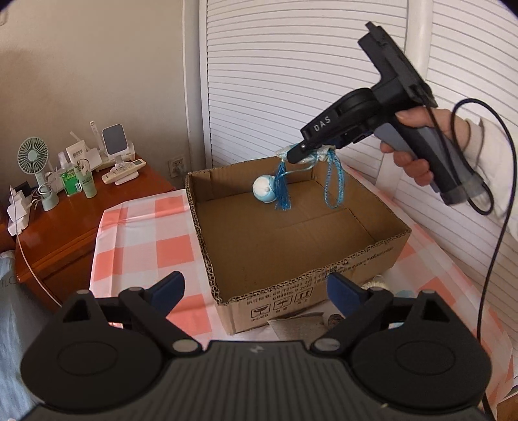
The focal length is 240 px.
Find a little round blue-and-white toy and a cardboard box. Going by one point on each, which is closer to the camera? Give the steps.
Little round blue-and-white toy: at (263, 190), depth: about 37.6 cm
Cardboard box: at (268, 259), depth: about 30.8 cm
Compare the depths: 30.8 < 37.6
Closer: cardboard box
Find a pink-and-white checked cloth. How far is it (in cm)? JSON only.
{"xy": [146, 239], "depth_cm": 34.8}
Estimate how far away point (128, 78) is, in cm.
64.6
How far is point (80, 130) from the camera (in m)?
0.614
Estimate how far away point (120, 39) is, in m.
0.543
